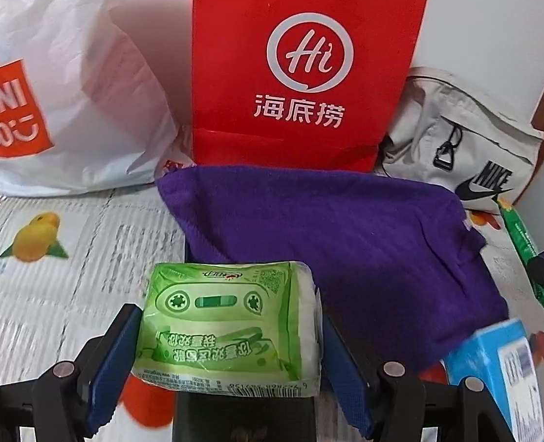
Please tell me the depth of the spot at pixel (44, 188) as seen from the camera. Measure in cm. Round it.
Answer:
25 centimeters
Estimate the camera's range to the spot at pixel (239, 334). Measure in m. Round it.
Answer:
0.10 meters
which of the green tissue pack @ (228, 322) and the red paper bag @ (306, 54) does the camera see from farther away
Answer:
The red paper bag
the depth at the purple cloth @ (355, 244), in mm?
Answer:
307 millimeters
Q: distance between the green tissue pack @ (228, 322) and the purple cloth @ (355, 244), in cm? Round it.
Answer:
23 centimeters
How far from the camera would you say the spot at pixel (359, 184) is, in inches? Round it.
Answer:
13 inches
